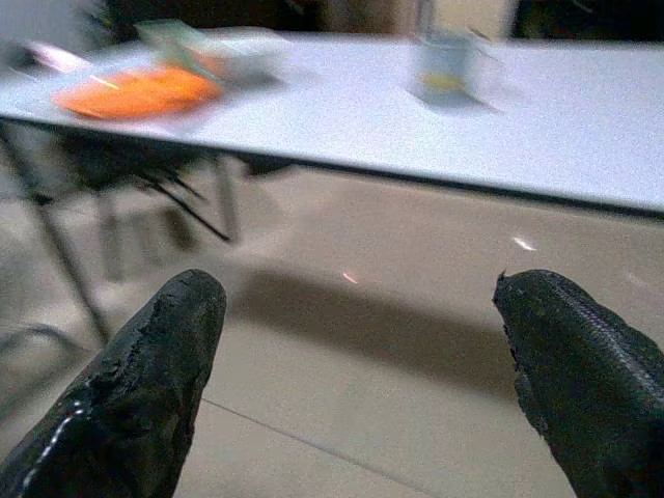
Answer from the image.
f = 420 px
When the point at [562, 412] and the point at [393, 467] are compared by distance to the camera, the closer is the point at [562, 412].
In this image, the depth of the point at [165, 347] is roughly 3 inches.
Of the point at [580, 342] and the point at [357, 478], the one with the larger depth is the point at [357, 478].
From the viewpoint of this photo, the point at [532, 310] is 3 inches away.
The point at [187, 387] appears at a camera distance of 3 inches.
